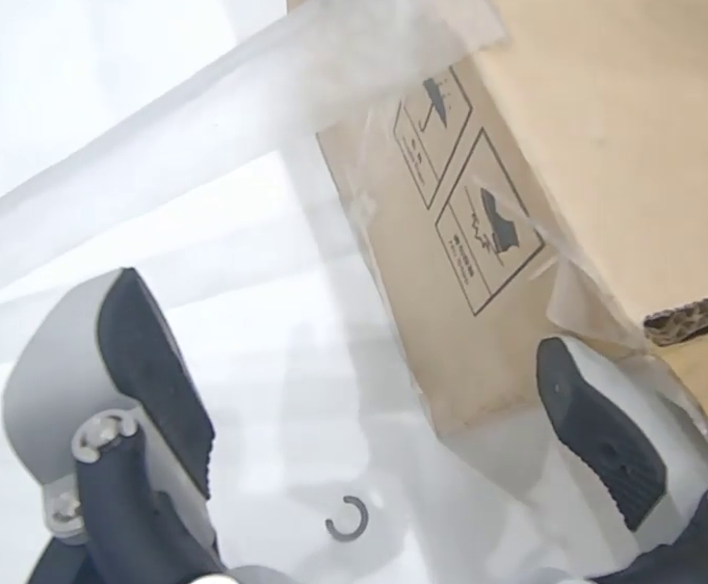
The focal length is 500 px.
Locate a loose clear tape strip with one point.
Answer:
[160, 139]

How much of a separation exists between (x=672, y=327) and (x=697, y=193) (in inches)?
1.48

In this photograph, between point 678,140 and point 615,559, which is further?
point 615,559

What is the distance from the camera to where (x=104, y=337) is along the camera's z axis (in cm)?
8.9

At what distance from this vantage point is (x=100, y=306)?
93 millimetres

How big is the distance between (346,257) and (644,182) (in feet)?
0.588

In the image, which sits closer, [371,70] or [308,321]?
[371,70]

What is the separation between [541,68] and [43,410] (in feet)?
0.404

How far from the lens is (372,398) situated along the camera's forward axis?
24.3 centimetres

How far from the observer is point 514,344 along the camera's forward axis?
0.435 feet

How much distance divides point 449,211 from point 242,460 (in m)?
0.152

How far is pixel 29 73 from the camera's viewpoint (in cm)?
29.5

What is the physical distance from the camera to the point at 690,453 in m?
0.083

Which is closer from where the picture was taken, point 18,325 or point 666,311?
point 666,311

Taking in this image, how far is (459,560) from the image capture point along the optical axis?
8.66 inches

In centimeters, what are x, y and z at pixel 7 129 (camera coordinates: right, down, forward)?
(-19.1, -9.0, 28.0)

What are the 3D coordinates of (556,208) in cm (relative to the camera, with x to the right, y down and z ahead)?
(4.2, -1.7, 9.9)

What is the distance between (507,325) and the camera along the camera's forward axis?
133mm
